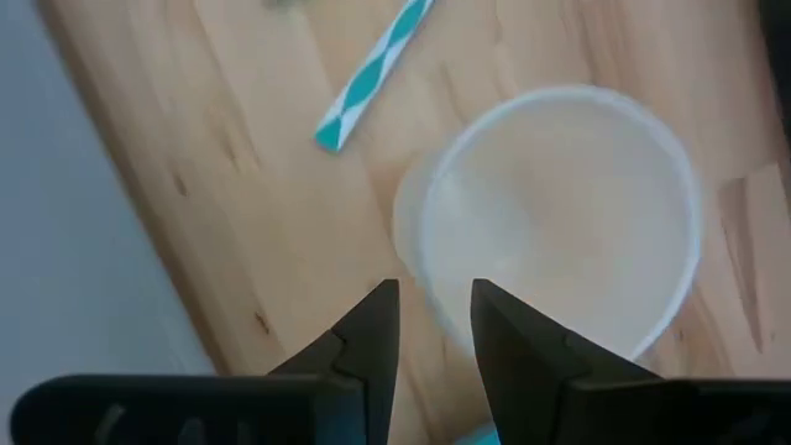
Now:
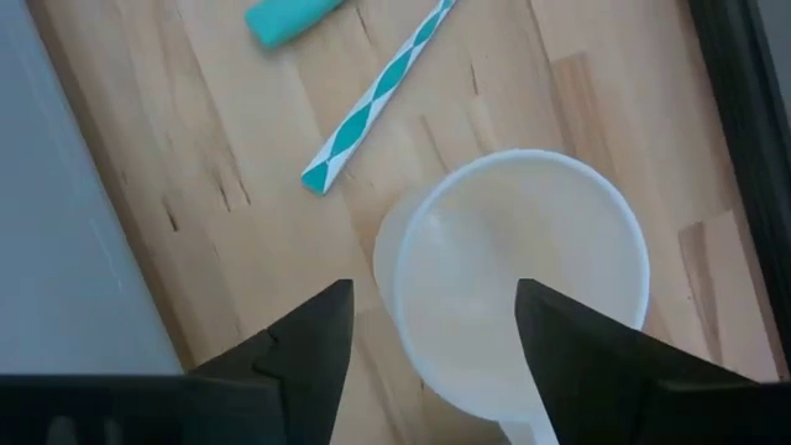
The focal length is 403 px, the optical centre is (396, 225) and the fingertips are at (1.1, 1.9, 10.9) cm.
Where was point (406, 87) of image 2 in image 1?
[423, 33]
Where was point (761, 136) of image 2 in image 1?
out of view
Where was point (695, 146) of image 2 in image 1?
[738, 92]
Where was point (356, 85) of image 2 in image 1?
[369, 33]
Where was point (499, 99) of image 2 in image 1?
[523, 43]
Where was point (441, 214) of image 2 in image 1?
[463, 170]
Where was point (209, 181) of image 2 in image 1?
[216, 143]
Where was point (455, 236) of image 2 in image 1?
[478, 193]
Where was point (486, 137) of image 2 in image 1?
[509, 86]
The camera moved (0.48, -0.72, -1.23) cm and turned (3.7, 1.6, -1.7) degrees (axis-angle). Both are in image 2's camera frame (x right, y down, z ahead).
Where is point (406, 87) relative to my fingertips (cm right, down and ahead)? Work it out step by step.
Match in image 1: (423, 33)
Lens distortion: small
With the camera's turn undone = (423, 33) rotated by (-3.7, -1.6, 1.7) degrees = (416, 65)
Parallax in y = 65 − 87 = -22 px
Pixels from centre = 65 − 225 = -160 px
Depth = (focal length × move down − pixels from centre × move ahead) / parallax = (403 × (-0.72) − (-160) × (-1.23)) / (-22) = (-290.16 − 196.8) / (-22) = -486.96 / (-22) = 22.1 cm
Right of the camera = (x − centre x) × depth / focal length = (406 − 396) × 22.1 / 403 = 0.5 cm
Down from the camera = (y − centre y) × depth / focal length = (87 − 225) × 22.1 / 403 = -7.6 cm
From the fingertips = (right, down, depth) − fingertips = (0.5, -7.6, 22.1) − (1.1, 1.9, 10.9) = (-0.6, -9.5, 11.2) cm
If I closed now, would that point be between the fingertips? no
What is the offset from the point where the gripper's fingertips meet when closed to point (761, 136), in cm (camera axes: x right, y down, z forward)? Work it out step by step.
Match in image 1: out of view, so can't triangulate
Depth ≈ 24.3 cm
Right of the camera ≈ 22.4 cm
Down from the camera ≈ -5.4 cm
From the fingertips = (right, down, depth) − fingertips = (22.4, -5.4, 24.3) − (1.1, 1.9, 10.9) = (21.3, -7.3, 13.4) cm
If I closed now, would that point be between the fingertips? no
